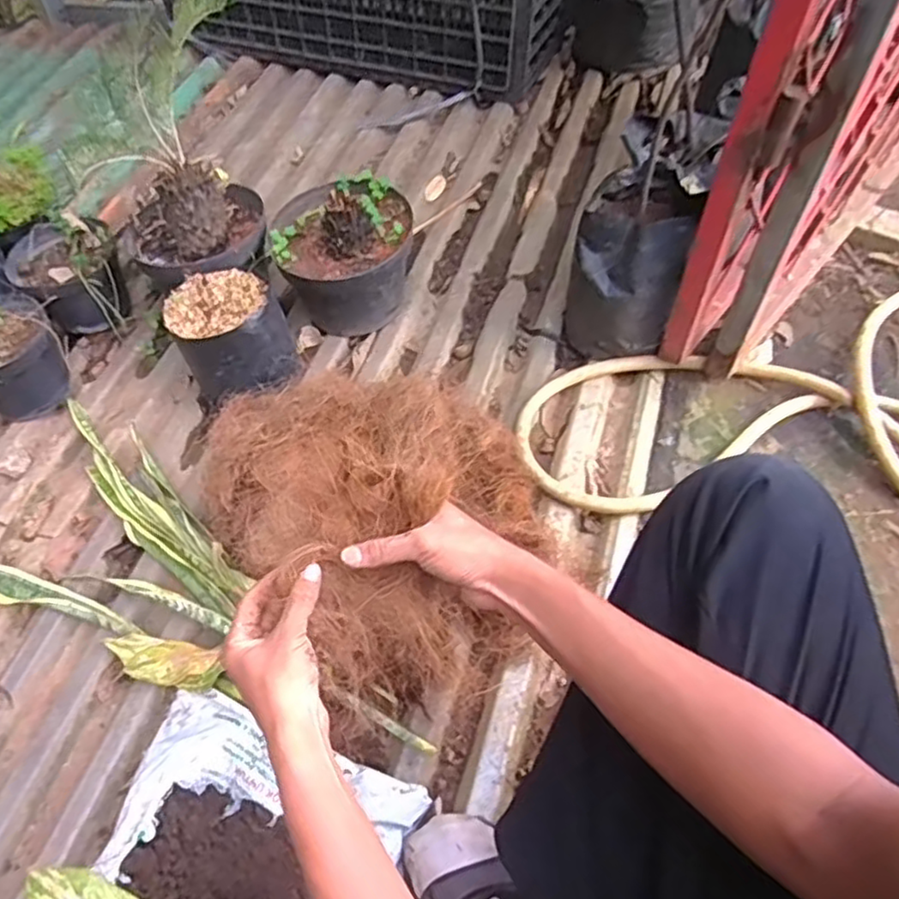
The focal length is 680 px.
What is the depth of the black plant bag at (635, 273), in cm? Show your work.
Opposite edges: (658, 164), (598, 359)
Physical size: about 28.7 cm
Apparent size = sqrt((658 - 598)^2 + (359 - 164)^2) = 204 px
Depth = focal length * physical size / apparent size = 680 * 28.7 / 204 = 95.7 cm
